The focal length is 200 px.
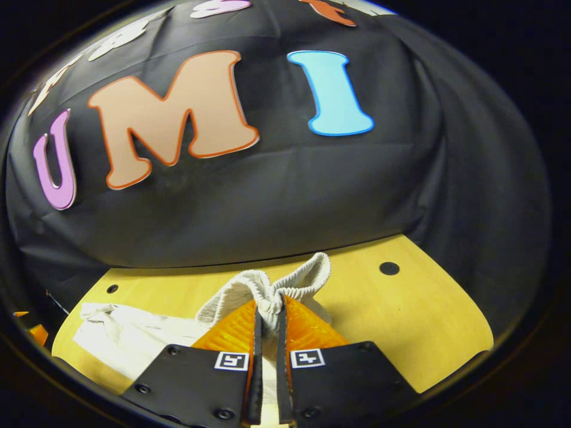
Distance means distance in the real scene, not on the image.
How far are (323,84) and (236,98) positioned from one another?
0.24m

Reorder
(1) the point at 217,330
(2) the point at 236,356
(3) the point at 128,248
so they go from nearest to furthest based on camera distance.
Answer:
(2) the point at 236,356
(1) the point at 217,330
(3) the point at 128,248

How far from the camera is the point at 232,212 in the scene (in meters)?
0.53

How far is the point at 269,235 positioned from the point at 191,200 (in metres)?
0.27

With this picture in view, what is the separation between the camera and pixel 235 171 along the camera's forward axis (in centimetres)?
48.0

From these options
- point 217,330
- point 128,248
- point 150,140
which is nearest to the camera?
point 217,330

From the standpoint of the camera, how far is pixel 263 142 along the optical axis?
455mm

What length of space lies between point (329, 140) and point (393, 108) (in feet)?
0.96

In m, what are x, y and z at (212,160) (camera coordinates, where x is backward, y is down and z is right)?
(-0.452, -0.159, -0.188)

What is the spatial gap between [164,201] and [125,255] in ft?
1.12

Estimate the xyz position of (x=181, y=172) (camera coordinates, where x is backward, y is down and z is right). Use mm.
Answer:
(-447, -131, -278)

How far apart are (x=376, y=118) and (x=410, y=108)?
19.7 centimetres

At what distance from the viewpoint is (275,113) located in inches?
16.75

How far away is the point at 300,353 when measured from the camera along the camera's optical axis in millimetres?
62

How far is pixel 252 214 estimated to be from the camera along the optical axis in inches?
21.22

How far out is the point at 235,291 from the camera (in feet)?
0.48

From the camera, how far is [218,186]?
1.611 feet

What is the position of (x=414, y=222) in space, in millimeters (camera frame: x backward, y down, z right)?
(-635, 32, 513)

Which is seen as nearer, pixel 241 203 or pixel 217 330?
pixel 217 330

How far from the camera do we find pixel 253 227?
1.834 ft

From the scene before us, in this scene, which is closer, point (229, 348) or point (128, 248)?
point (229, 348)

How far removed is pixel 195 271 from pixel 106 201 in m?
0.43

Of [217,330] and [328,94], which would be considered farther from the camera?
[328,94]
